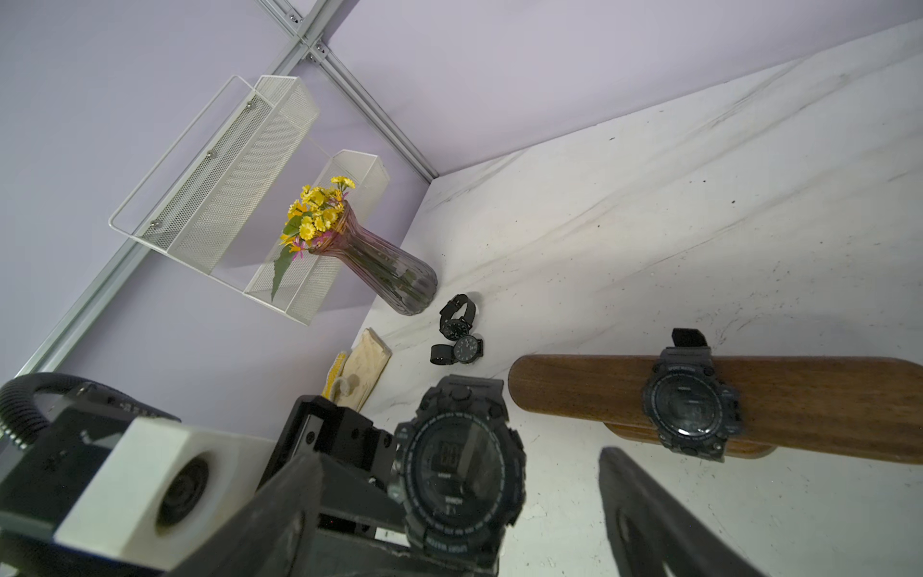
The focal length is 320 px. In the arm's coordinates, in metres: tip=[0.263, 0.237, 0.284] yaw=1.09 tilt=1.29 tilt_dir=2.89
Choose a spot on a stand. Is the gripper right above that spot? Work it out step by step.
Stand: at (575, 385)
Spot straight below the gripper: (516, 489)
Gap right in the picture: about -0.017 m (as if seen from straight overhead; perspective puts the point's pixel right of the landing spot)
Gap up in the picture: about 0.098 m
Picture right, in the arm's axes = (cos(yaw), sin(yaw)) = (cos(1.09), sin(1.09)) = (0.462, 0.887)
Picture up, in the arm's axes = (-sin(yaw), cos(yaw)) = (-0.887, 0.462)
Move = gap right * picture right + gap up * picture up = -0.017 * (0.462, 0.887) + 0.098 * (-0.887, 0.462) = (-0.095, 0.030) m
Target = tip + move = (0.263, 0.237) + (-0.095, 0.030) = (0.168, 0.267) m
Distance to move = sqrt((-0.095)^2 + 0.030^2) = 0.100 m
Lined up (within 0.02 m)? 0.100 >= 0.02, so no
